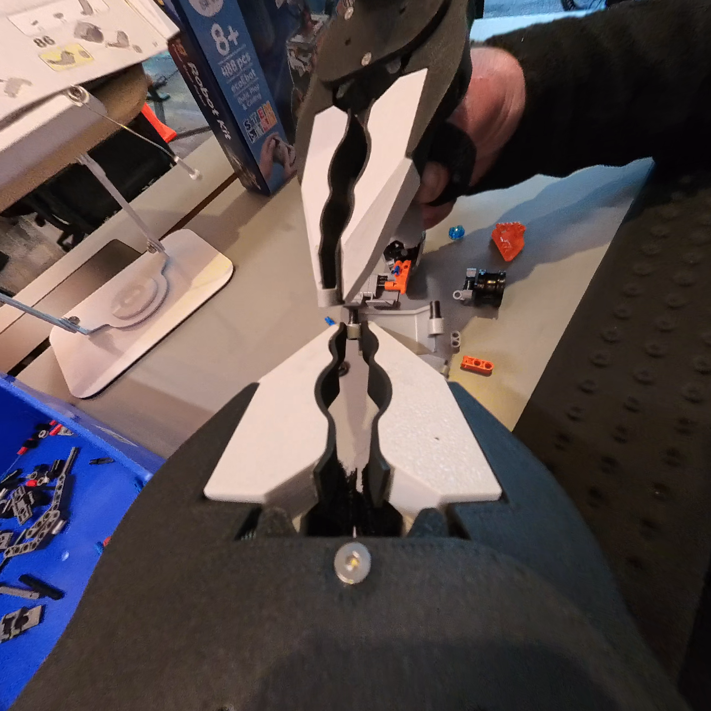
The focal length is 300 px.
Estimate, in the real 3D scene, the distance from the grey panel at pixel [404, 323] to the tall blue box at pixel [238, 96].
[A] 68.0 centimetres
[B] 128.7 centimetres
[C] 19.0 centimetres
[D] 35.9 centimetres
[D] 35.9 centimetres
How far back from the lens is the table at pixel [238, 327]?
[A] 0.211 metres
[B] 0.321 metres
[B] 0.321 metres
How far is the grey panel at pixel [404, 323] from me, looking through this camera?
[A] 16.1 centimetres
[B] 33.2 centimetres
[A] 16.1 centimetres
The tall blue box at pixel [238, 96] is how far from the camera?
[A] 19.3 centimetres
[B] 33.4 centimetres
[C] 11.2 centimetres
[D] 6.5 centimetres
[B] 33.4 centimetres
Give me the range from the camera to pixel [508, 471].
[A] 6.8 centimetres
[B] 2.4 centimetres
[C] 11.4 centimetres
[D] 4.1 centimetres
[A] 6.8 centimetres
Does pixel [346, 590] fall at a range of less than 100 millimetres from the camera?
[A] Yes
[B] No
[A] Yes
